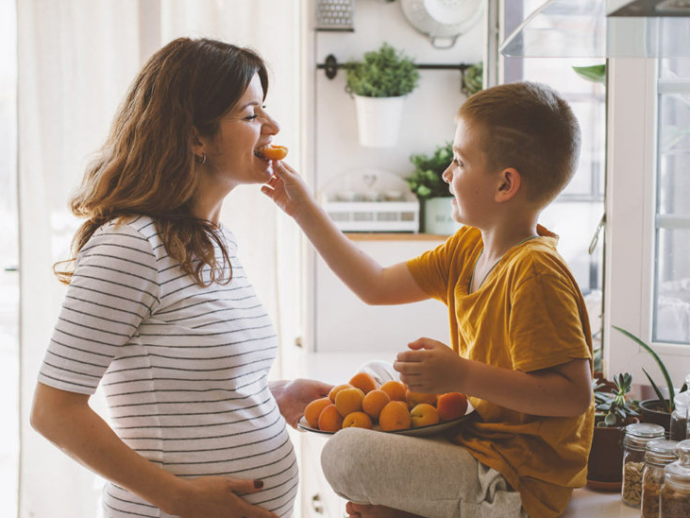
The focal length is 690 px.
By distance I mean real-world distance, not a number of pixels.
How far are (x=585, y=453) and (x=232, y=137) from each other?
780 mm

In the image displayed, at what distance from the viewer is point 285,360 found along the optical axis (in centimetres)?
248

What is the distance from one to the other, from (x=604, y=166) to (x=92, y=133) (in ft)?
5.45

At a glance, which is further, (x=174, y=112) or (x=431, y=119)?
(x=431, y=119)

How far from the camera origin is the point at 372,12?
2.47 meters

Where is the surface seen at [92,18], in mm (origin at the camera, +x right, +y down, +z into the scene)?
(-848, -808, 2310)

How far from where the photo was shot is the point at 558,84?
2148mm

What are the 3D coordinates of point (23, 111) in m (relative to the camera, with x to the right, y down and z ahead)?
(-1.08, -0.50, 2.30)

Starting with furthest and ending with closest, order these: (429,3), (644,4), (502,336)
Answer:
1. (429,3)
2. (502,336)
3. (644,4)

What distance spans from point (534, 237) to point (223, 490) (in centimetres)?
62

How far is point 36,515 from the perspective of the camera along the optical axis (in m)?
2.40

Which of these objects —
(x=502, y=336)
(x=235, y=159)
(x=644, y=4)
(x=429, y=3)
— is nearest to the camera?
(x=644, y=4)

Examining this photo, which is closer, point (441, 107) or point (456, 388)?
point (456, 388)

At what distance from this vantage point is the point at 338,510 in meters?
1.54

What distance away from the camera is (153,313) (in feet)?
3.41

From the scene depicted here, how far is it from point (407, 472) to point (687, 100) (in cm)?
106

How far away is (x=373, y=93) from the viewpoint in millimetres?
2354

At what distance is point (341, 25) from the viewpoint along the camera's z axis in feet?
7.81

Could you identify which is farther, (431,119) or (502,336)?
(431,119)

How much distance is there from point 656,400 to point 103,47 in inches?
78.4

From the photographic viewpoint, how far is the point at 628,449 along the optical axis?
114 cm

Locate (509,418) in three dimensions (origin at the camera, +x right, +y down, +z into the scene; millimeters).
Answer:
(253, 245, 1057)

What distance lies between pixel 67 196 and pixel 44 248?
198 millimetres
